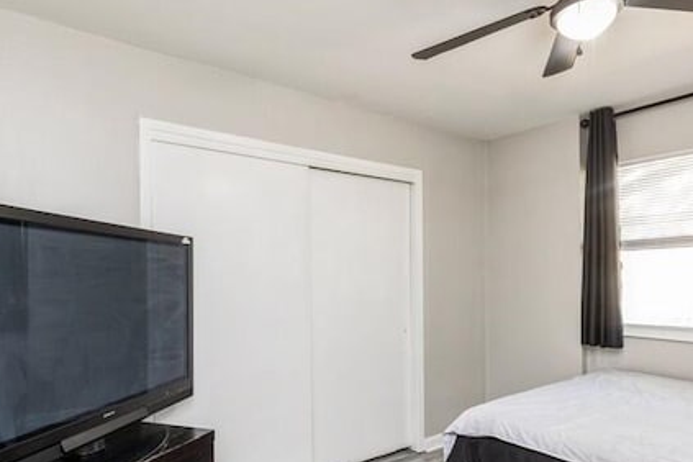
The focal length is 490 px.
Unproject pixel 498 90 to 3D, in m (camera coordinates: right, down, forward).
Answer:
(0.95, -0.86, 3.08)

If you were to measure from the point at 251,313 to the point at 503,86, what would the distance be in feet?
6.64

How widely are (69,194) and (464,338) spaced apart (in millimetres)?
2944

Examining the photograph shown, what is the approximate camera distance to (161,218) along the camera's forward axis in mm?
2579

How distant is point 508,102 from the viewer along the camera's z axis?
329cm

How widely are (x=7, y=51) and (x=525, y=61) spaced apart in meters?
2.44

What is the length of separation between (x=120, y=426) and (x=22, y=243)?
83 cm

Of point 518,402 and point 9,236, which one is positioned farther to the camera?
point 518,402

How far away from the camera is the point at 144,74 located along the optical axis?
2587 mm

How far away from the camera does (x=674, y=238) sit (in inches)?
122

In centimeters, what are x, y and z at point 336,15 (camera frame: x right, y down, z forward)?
(-4, -94, 223)

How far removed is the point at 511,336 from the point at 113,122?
3176 millimetres

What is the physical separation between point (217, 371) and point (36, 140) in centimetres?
140

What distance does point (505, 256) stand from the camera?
4.02m

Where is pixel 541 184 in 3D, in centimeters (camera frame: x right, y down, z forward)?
(151, -35, 378)

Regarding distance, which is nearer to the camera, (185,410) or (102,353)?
(102,353)

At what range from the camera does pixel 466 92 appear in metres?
3.12

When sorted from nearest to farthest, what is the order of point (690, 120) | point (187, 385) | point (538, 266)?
point (187, 385) → point (690, 120) → point (538, 266)

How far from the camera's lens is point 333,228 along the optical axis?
3.34m

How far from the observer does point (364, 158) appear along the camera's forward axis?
3444 mm

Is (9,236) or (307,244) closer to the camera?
(9,236)

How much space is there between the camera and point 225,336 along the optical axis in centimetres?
274

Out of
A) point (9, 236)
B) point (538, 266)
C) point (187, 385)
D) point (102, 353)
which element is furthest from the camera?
point (538, 266)
